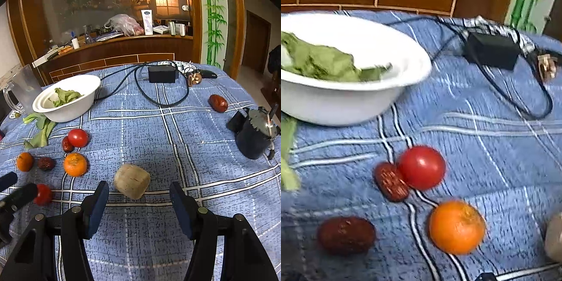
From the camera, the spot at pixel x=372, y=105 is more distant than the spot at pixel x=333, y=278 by 7.3 cm.
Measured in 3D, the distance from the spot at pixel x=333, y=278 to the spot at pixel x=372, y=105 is 12.3 cm.
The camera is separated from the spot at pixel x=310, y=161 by 20.5 cm.
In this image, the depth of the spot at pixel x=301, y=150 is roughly 21.1 cm.
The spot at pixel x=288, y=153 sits 20.2 cm from the camera.
